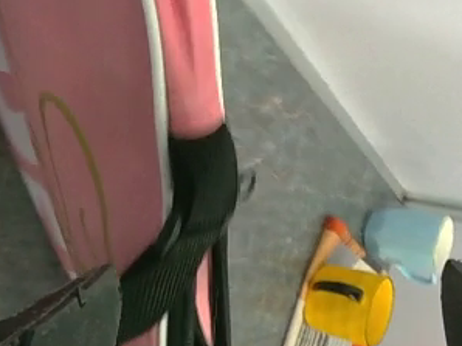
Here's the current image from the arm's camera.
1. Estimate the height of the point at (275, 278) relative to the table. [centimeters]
Around 0.0 cm.
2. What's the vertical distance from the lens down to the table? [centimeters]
Around 31.9 cm.
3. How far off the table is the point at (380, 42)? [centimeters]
Around 8.4 cm.
